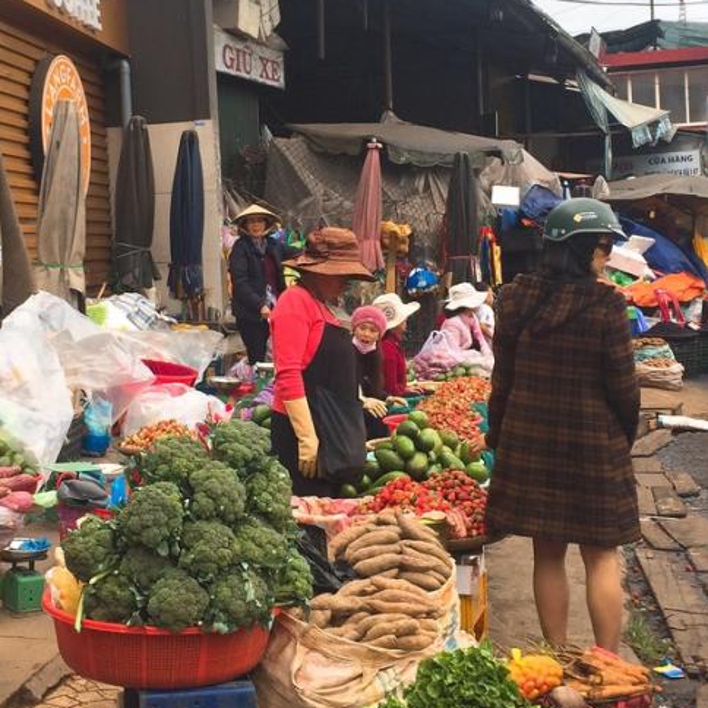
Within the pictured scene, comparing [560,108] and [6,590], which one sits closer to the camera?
[6,590]

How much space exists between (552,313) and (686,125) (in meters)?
32.6

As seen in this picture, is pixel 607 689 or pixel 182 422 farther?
pixel 182 422

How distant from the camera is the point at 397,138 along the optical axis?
15.9m

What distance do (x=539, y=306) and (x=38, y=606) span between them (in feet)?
9.37

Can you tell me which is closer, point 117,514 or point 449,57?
point 117,514

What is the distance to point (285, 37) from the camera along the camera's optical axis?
22145 mm

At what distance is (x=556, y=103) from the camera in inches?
1092

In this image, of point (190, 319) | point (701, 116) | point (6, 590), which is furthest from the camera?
point (701, 116)

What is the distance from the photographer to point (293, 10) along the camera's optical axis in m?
21.3

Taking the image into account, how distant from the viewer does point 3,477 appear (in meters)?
6.12

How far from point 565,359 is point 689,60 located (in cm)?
3695

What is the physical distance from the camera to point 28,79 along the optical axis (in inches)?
457

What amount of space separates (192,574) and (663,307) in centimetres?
1503

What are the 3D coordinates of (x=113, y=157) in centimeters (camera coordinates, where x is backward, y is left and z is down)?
(-1390, 298, -244)

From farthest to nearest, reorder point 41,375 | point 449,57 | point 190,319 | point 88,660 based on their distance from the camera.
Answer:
point 449,57 > point 190,319 > point 41,375 > point 88,660

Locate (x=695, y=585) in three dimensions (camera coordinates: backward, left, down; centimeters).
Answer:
(-686, -199, 134)

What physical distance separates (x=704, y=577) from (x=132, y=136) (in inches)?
344

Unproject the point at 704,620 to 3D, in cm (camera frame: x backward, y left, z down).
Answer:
(-613, -182, 138)

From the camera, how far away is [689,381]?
51.7ft

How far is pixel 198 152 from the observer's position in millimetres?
13704

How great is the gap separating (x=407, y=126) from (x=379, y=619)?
14478 mm

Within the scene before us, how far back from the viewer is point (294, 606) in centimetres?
369
